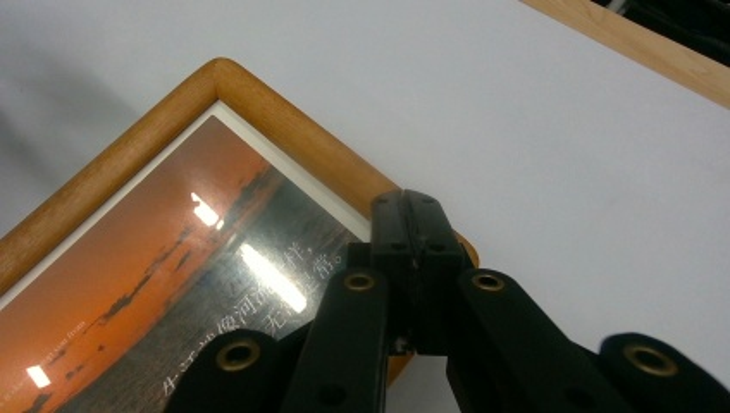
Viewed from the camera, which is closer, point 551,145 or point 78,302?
point 78,302

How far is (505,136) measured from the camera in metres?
0.214

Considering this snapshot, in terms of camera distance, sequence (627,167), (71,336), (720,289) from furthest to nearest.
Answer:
(627,167)
(720,289)
(71,336)

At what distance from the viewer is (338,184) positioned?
0.118 meters

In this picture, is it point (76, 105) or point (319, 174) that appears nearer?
point (319, 174)

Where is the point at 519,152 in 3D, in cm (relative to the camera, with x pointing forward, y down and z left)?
(20.9, -3.0, -8.7)

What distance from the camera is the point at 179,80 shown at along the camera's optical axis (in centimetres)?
21.3

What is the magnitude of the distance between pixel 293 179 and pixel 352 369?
8.1 centimetres

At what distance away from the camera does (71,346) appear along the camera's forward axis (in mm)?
110

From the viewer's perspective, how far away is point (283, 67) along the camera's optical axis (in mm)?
225

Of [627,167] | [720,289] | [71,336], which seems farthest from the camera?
[627,167]

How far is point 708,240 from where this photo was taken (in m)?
0.192

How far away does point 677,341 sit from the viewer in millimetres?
164

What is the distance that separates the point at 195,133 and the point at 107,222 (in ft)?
0.134

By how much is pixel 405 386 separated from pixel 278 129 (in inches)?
4.25

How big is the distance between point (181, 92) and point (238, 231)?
56 millimetres

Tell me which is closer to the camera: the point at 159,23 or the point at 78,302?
the point at 78,302

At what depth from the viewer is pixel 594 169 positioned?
20.8 centimetres

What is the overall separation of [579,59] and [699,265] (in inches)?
5.91

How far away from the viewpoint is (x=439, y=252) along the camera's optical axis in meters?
0.077

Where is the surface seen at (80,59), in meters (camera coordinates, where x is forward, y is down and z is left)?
(0.215, -0.085, 0.165)

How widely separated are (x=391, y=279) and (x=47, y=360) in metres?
0.108

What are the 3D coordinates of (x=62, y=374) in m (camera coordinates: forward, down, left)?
(0.108, 0.049, 0.088)
